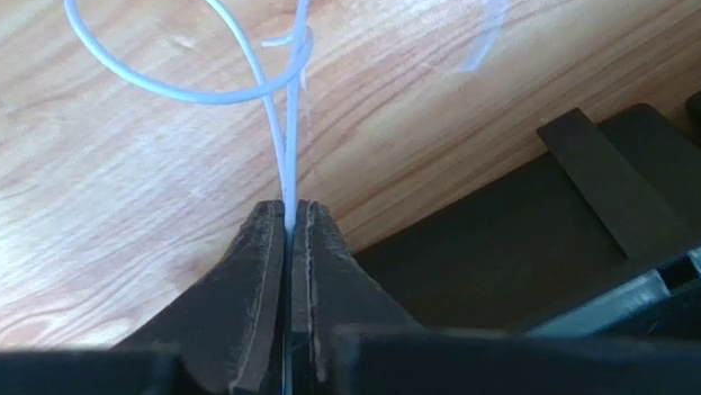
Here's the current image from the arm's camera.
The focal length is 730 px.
Input: Depth reading at the spot at pixel (x=637, y=77) in cm? No need to be exact.
Output: 23 cm
Input: Depth reading at the spot at pixel (x=19, y=171) in cm? No need to be exact.
Output: 22 cm
Input: Depth reading at the spot at pixel (x=123, y=235) in cm? No need to be exact.
Output: 24 cm
